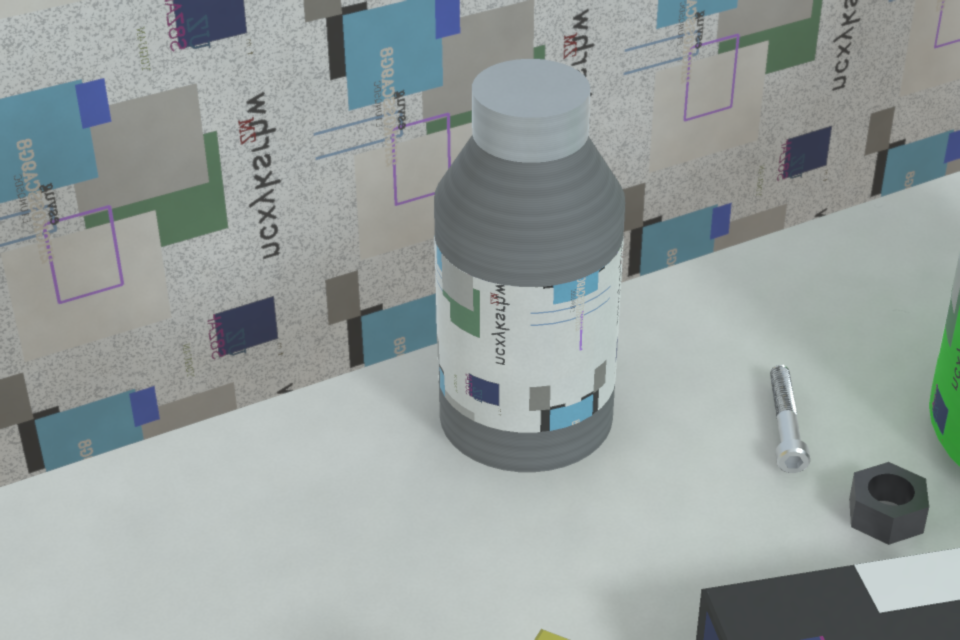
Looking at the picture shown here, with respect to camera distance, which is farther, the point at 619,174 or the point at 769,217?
the point at 769,217

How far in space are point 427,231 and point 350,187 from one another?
0.195 ft

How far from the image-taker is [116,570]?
17.18 inches

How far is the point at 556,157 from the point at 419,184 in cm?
45.6

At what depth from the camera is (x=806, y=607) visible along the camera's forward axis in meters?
0.39

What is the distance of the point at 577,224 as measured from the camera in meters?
0.42

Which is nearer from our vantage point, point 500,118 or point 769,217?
point 500,118

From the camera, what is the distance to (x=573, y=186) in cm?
42.0

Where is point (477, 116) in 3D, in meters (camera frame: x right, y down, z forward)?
(-0.001, -0.051, 0.417)

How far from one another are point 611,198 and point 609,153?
496 millimetres

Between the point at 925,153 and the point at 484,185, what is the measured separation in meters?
0.69

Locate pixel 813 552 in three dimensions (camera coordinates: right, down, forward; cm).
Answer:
(8.9, 6.2, 44.0)

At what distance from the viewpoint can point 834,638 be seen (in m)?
0.38

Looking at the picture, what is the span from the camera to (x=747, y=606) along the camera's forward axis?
15.32 inches

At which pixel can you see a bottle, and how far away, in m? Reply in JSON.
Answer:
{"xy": [528, 274], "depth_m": 0.424}

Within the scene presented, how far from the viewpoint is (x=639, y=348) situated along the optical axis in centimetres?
51.0

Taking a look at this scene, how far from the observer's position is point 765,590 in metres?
0.39

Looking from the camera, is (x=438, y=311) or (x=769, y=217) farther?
(x=769, y=217)
